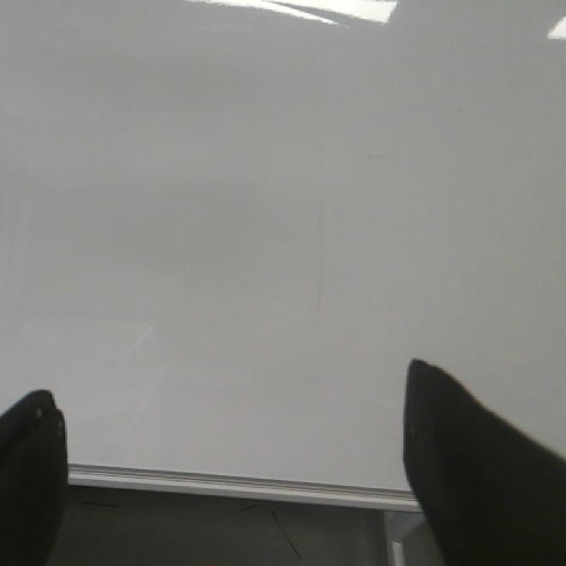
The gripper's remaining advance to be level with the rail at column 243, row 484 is 257 millimetres.
